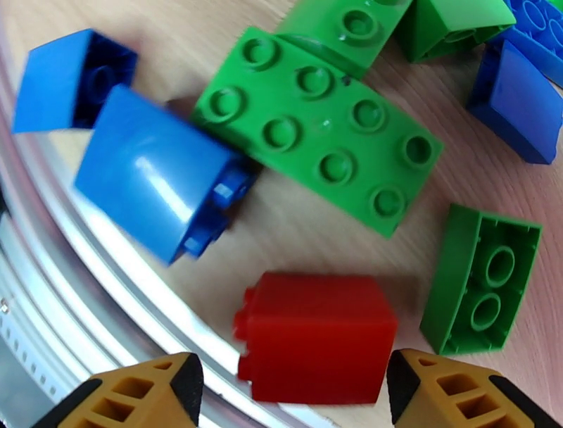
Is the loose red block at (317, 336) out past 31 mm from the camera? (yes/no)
yes

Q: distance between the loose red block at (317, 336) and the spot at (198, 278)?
About 50 mm apart.

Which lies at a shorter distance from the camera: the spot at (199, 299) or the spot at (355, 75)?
The spot at (355, 75) is closer.

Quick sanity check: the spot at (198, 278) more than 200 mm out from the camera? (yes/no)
no

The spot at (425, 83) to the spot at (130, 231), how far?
100 mm or so.

